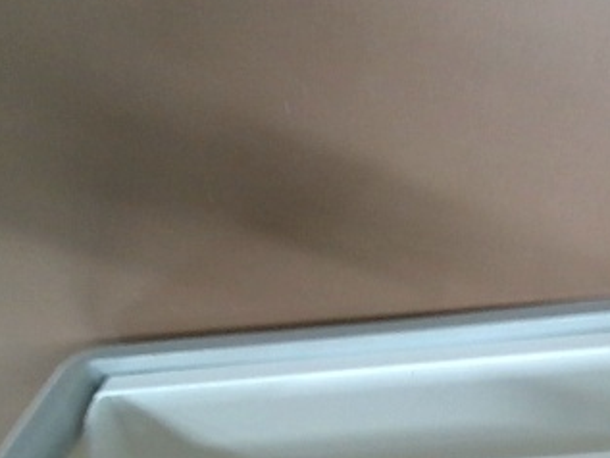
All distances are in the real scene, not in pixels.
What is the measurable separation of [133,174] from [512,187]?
0.148 meters

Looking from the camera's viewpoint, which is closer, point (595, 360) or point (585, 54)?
point (585, 54)

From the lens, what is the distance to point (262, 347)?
315 millimetres

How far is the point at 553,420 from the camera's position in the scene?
285mm

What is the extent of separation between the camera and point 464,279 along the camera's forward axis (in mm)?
300

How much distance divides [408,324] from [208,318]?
3.44 inches

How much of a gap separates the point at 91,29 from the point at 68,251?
0.315 ft

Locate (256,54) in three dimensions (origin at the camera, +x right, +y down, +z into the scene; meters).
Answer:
(-0.016, -0.062, 0.272)

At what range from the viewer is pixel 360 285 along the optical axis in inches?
12.18

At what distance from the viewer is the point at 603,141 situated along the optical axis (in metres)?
0.264

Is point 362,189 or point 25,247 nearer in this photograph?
point 362,189

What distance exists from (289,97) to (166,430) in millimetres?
148

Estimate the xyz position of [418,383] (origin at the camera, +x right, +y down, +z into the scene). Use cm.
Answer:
(4.6, 6.2, 29.6)

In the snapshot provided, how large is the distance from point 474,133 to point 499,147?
0.011 meters

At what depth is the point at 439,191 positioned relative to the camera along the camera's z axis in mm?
284

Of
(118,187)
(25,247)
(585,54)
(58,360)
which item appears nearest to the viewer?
(585,54)

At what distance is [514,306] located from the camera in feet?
0.991

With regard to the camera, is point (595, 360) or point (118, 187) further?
point (118, 187)

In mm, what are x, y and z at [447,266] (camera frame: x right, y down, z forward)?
(58, 15, 299)

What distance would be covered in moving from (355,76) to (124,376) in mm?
163

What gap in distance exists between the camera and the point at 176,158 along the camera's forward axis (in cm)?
29.7

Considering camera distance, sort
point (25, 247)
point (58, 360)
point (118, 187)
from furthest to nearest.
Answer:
point (58, 360) → point (25, 247) → point (118, 187)

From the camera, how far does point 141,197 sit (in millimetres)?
307
